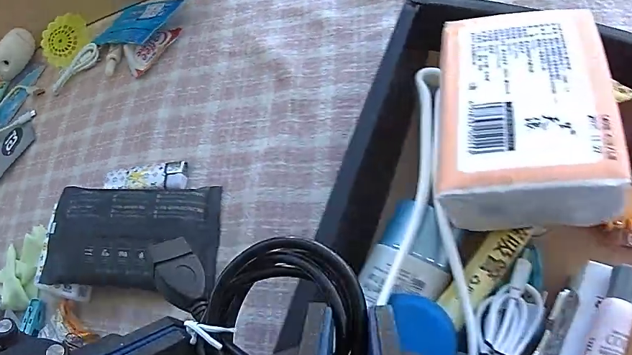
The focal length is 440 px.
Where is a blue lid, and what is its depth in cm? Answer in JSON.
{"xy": [426, 330], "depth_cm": 19.6}
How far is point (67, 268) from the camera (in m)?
0.29
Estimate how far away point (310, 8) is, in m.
0.35
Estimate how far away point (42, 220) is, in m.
0.35
